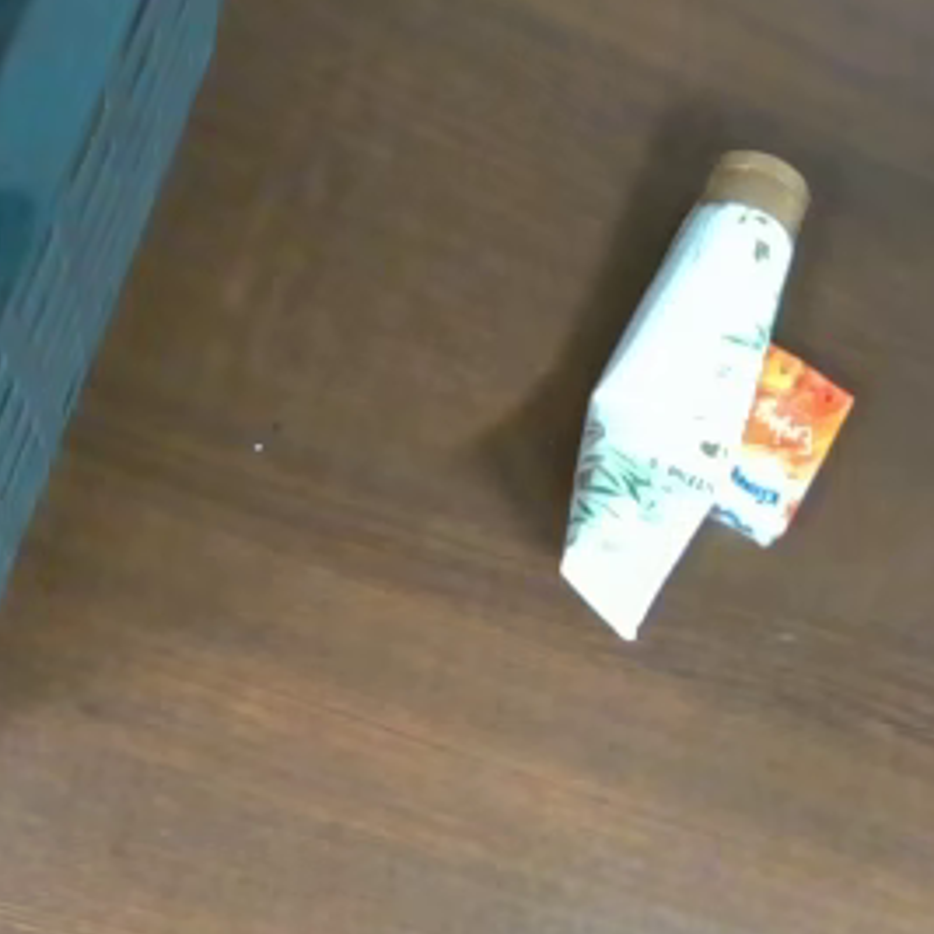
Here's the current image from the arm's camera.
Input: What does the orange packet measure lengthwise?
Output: 8.1 cm
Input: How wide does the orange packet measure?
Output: 3.8 cm
